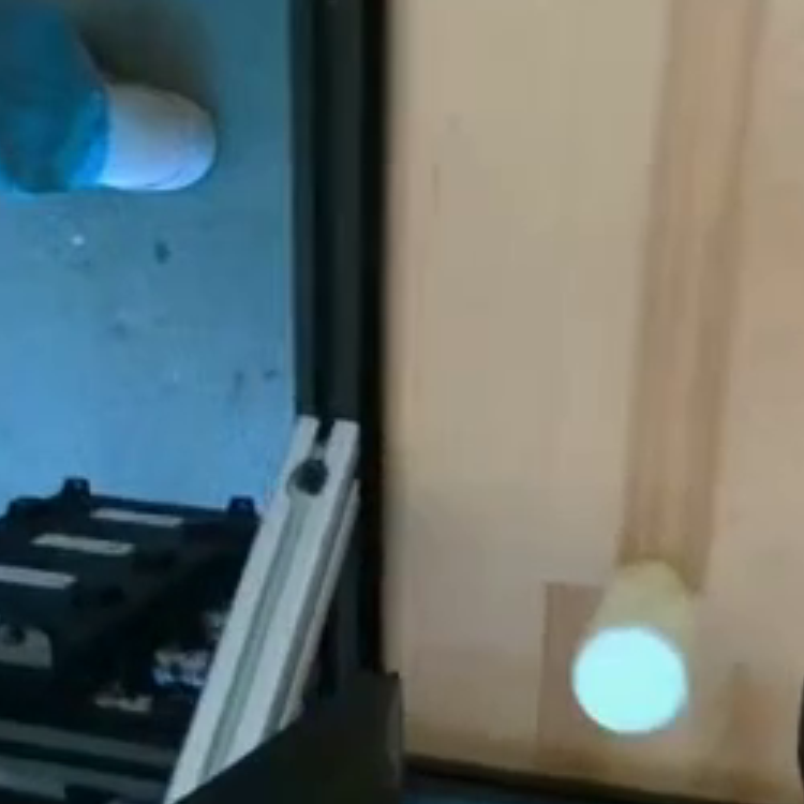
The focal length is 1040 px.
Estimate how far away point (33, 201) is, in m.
1.22
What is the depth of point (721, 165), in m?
0.26
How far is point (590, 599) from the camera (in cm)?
30.9
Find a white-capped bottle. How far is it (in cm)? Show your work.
Location: (625, 673)
Endpoints: (581, 644), (690, 651)
Apparent span = √((690 − 581)² + (651 − 644)²) = 109 px
True span ≈ 2.5 cm
Distance = focal length × true span / apparent span = 1040 × 2.5 / 109 = 23.9 cm
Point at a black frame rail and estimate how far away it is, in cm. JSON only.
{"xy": [342, 345], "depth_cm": 29.8}
